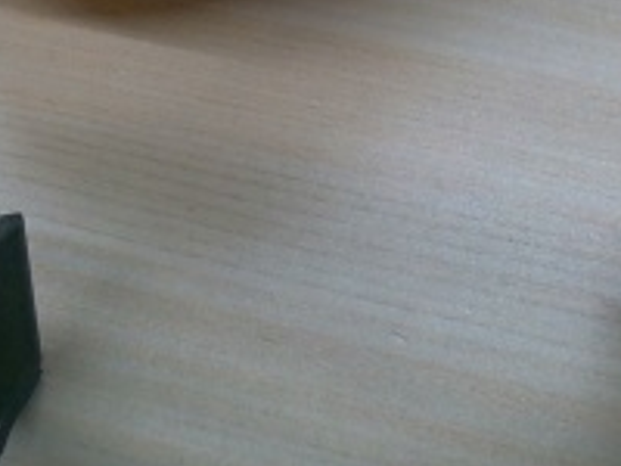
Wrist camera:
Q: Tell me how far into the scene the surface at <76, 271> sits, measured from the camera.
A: 105 mm
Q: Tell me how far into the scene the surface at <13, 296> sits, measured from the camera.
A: 77 mm
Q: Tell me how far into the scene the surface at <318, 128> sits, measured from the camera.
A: 117 mm
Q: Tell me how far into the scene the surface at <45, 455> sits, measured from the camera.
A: 94 mm
